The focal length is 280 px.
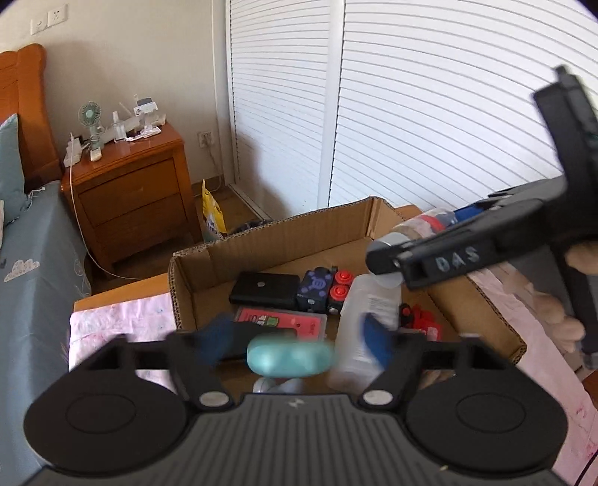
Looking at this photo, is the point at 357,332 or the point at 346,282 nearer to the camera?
the point at 357,332

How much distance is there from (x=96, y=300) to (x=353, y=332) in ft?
1.061

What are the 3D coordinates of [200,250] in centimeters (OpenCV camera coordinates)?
(-9.6, -0.1, 26.9)

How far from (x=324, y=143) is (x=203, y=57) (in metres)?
0.865

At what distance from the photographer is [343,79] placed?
58.2 cm

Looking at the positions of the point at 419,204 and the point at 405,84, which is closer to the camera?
the point at 405,84

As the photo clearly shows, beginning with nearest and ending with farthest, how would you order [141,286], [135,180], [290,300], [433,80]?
[290,300] → [141,286] → [433,80] → [135,180]

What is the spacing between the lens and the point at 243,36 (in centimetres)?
88.5

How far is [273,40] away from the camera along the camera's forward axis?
754 millimetres

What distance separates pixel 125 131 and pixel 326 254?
1061 mm

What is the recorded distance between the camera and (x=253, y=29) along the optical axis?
0.815 metres

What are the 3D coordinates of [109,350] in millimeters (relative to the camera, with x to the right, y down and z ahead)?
(-64, 34, 76)

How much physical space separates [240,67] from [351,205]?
107.2cm

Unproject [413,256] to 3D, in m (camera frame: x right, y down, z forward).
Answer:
(0.064, 0.003, 0.142)

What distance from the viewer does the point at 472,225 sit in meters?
0.127

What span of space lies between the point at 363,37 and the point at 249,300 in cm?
59.0

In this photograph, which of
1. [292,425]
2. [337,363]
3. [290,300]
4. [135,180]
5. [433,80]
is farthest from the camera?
[135,180]

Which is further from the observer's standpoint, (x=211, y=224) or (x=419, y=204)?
(x=211, y=224)

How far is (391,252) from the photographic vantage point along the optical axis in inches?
6.68

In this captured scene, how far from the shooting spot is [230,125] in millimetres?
1314

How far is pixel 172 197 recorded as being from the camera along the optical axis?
3.278ft

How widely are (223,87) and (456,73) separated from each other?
115.7 centimetres

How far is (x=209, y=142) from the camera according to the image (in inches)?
53.04
